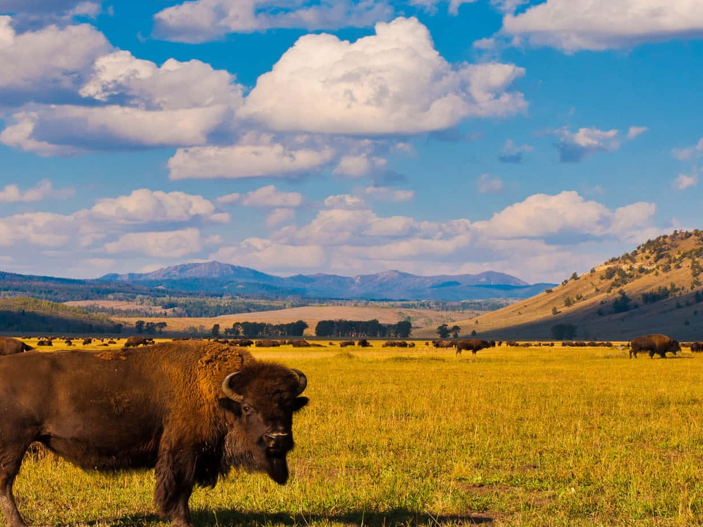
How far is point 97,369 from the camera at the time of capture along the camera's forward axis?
12.2m

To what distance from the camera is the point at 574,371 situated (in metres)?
50.6

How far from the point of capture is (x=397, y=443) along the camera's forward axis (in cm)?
2016

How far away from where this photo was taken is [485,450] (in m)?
19.4

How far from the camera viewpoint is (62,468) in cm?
1650

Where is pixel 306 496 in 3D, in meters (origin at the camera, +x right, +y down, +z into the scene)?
(-0.66, 3.36, 14.16)

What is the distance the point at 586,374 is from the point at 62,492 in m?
35.5

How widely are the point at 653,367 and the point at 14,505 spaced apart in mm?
47709

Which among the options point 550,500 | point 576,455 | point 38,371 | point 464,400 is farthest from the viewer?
point 464,400

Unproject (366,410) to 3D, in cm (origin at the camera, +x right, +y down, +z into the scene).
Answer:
(40, 401, 2687)

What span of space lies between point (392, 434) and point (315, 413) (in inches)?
196

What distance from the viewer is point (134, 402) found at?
12206mm

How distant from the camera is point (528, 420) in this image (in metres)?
24.5

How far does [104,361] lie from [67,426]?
0.94 metres

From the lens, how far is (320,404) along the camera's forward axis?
94.1 ft

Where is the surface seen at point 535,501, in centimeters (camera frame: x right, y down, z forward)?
(270, 351, 1469)

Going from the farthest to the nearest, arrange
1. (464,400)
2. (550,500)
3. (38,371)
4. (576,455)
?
(464,400) → (576,455) → (550,500) → (38,371)

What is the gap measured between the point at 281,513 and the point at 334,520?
2.78 feet

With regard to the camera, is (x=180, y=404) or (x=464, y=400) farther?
(x=464, y=400)

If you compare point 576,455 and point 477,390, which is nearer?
point 576,455

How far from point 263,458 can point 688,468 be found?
8318 millimetres

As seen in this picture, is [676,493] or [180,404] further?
[676,493]

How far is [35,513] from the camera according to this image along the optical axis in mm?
13060
